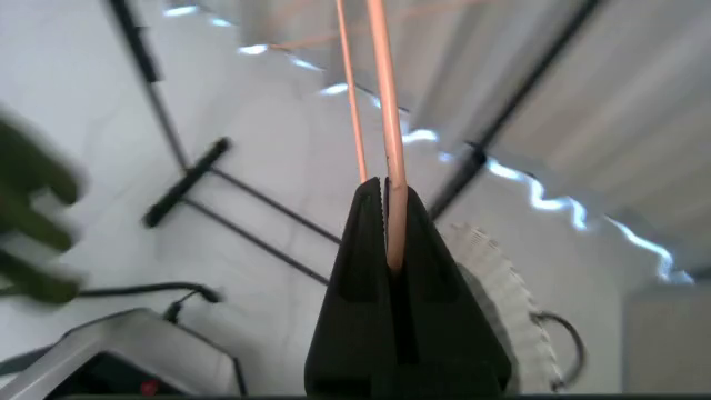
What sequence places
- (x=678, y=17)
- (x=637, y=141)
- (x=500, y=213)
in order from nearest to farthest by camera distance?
(x=678, y=17)
(x=637, y=141)
(x=500, y=213)

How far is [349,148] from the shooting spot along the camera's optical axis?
1411mm

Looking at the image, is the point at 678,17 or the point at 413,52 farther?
the point at 413,52

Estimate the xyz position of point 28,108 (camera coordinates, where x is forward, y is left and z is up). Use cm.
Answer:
(125.7, 114.7, 32.6)

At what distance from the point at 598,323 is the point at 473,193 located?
630mm

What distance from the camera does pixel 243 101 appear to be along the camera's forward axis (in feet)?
4.707

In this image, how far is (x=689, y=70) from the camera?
91.4 cm

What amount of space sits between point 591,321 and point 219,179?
1.409 metres

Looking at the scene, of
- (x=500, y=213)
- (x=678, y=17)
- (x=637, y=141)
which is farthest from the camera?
(x=500, y=213)

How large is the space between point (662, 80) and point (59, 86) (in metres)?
1.964

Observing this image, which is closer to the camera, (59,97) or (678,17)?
(678,17)

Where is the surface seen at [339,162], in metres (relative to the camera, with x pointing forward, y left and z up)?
(1.382, 0.052, 0.144)

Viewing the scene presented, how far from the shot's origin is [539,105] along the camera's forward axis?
1200 mm

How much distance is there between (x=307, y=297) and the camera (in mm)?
1128

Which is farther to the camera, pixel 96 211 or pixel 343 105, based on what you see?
pixel 343 105

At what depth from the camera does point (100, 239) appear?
3.598ft

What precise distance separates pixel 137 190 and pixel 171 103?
38.0 cm

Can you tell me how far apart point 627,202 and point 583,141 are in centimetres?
33.9

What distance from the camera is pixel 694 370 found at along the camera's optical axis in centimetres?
102.0

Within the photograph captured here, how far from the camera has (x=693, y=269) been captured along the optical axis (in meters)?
1.349

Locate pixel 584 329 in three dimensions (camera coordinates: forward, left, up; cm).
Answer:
(124.4, -80.9, -45.0)

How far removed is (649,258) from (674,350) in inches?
18.24

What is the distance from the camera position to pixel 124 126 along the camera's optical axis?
1.291m
